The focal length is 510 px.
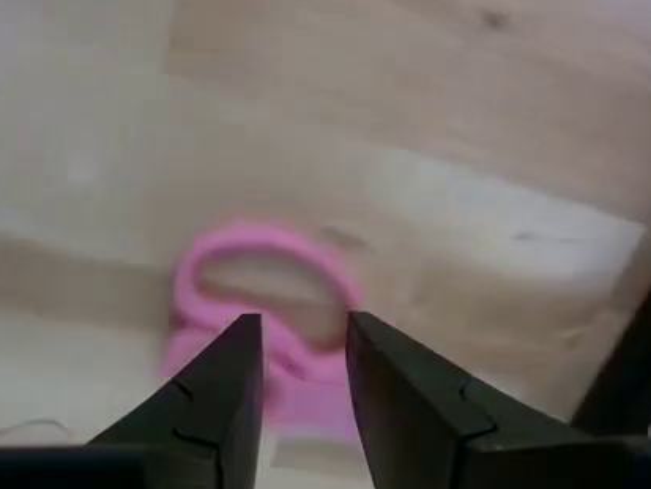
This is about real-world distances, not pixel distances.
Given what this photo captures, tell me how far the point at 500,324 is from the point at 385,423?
0.092 meters

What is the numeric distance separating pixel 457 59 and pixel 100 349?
0.400 ft

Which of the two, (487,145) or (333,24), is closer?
(333,24)

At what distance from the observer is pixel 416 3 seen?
127 millimetres

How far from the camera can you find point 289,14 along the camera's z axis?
4.71 inches

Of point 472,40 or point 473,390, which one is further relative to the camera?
point 472,40

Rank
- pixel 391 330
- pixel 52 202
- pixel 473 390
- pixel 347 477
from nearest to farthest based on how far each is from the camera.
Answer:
pixel 473 390 → pixel 391 330 → pixel 52 202 → pixel 347 477

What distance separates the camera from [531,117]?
14.6cm

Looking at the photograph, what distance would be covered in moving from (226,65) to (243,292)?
59 mm

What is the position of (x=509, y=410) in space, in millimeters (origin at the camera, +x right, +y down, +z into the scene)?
(23, 21, 68)

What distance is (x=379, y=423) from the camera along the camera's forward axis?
3.56 inches

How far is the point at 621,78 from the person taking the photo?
150 mm

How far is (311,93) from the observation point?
0.418ft

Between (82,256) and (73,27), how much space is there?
54 mm

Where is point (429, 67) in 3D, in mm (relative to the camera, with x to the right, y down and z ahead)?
(26, -45, 133)

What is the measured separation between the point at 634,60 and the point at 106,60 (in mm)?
138

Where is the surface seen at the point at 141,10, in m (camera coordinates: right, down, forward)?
(-0.041, -0.052, 0.110)

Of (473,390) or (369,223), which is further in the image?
(369,223)

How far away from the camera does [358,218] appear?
0.143 m

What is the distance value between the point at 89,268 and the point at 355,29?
8.9 cm

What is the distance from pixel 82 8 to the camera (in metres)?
0.107

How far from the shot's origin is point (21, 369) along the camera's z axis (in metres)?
0.131

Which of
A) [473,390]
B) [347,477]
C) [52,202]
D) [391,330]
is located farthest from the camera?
[347,477]
